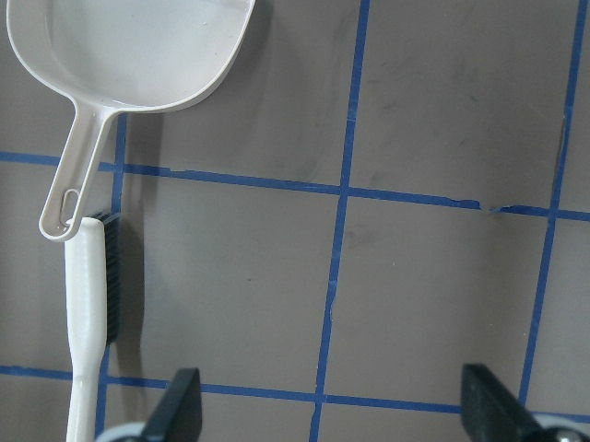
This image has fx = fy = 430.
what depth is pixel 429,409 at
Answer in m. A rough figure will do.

Approximately 0.49 m.

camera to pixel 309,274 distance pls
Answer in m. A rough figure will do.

0.47 m, roughly.

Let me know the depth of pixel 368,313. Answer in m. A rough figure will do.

Pixel 368,313 sits about 0.48 m away.

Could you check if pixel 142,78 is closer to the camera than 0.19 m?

No.

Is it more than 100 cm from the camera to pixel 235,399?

No.

